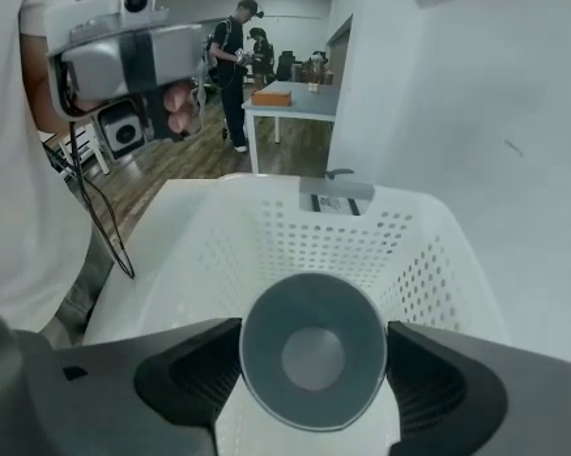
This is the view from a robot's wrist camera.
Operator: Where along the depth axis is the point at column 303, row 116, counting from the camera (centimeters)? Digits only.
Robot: 118.4
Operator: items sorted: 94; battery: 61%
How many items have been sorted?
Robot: 94 items
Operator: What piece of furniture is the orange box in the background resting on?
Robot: A table
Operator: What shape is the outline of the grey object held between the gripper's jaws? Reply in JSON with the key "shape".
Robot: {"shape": "circle"}
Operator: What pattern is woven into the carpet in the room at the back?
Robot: The floor there isn't carpeted; it looks like wood planks.
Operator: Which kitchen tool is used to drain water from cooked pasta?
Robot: A colander
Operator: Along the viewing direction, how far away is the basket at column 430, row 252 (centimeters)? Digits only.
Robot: 20.0
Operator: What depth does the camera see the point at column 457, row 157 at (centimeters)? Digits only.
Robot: 33.6
